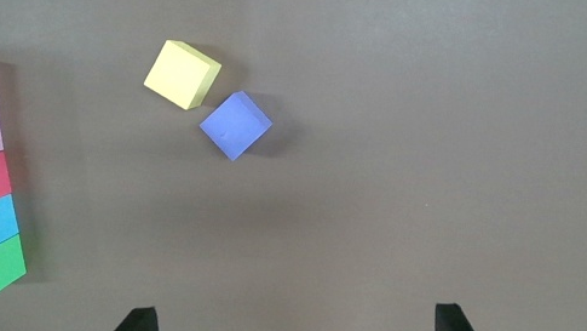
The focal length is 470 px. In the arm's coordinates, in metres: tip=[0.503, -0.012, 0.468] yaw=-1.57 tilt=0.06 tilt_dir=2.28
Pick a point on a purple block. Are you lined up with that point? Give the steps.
Purple block: at (235, 125)
Going straight down, the gripper lands at: (332, 132)
Gap right in the picture ≈ -0.117 m
Gap up in the picture ≈ 0.018 m
Picture right, in the arm's axes = (cos(yaw), sin(yaw)) = (cos(-1.57), sin(-1.57)) = (0.001, -1.000)
Picture up, in the arm's axes = (-sin(yaw), cos(yaw)) = (1.000, 0.001)
Move = gap right · picture right + gap up · picture up = -0.117 · (0.001, -1.000) + 0.018 · (1.000, 0.001) = (0.018, 0.117) m
Goal = tip + move = (0.503, -0.012) + (0.018, 0.117) = (0.521, 0.105) m
Length of the move = √(0.018² + 0.117²) = 0.118 m
Lined up (within 0.02 m)? 0.118 ≥ 0.02, so no
